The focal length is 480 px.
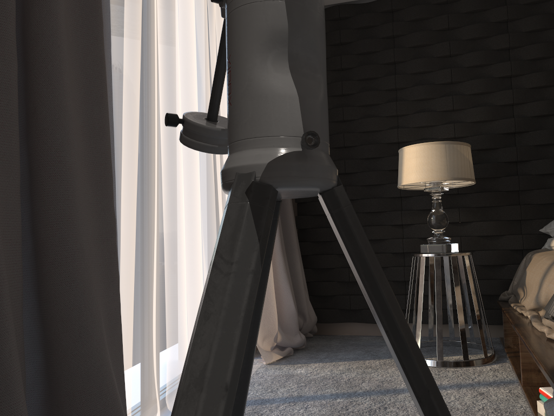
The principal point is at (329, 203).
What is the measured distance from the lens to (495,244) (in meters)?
3.26

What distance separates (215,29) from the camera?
7.41 feet

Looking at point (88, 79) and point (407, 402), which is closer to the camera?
point (88, 79)

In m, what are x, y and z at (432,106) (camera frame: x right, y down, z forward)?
(0.74, -0.69, 3.43)

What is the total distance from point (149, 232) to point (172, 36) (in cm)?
72

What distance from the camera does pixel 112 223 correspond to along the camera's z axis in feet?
3.34

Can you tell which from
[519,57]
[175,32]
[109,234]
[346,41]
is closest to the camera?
[109,234]

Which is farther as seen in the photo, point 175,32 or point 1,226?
point 175,32

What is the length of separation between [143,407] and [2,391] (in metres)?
0.91

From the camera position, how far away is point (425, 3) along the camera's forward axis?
350 centimetres

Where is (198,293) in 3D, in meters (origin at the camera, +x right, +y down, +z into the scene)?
(-0.51, 0.35, 1.86)

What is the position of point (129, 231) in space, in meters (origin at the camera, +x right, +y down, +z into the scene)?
(-0.58, 0.08, 1.38)

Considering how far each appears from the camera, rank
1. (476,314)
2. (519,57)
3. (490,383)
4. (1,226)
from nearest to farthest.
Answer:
(1,226), (490,383), (476,314), (519,57)

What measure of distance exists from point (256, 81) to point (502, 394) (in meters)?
2.11

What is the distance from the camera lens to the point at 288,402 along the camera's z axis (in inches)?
81.9

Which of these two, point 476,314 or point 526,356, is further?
point 476,314

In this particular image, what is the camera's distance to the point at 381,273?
41 cm

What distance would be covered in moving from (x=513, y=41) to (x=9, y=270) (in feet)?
10.9

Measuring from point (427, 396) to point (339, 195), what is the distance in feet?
0.60

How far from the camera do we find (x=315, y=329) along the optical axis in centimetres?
350

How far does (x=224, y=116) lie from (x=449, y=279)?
1.70 meters

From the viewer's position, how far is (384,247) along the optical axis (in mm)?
3441

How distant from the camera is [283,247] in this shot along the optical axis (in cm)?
314
